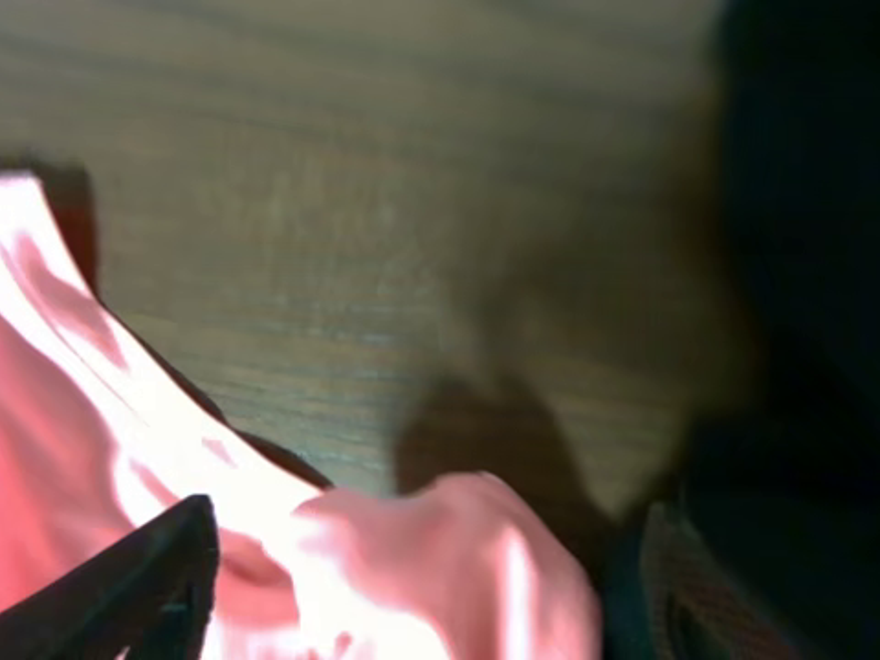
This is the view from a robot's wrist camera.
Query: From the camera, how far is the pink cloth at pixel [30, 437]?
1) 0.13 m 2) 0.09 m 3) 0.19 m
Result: 3
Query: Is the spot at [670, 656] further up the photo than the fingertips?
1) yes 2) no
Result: 2
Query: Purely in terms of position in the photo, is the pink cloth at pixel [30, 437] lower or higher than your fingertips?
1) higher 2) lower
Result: 1
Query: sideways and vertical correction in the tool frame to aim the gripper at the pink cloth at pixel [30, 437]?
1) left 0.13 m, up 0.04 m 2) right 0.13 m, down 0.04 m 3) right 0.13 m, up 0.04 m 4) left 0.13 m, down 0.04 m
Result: 4
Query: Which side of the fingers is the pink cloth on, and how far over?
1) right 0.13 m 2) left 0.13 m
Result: 2
